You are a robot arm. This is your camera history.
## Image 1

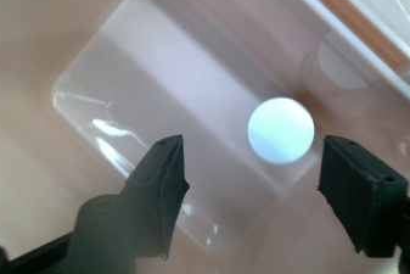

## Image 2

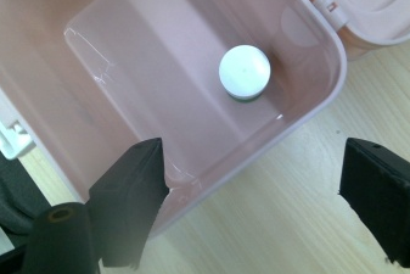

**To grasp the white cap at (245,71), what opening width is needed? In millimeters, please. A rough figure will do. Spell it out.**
Forty-two millimetres

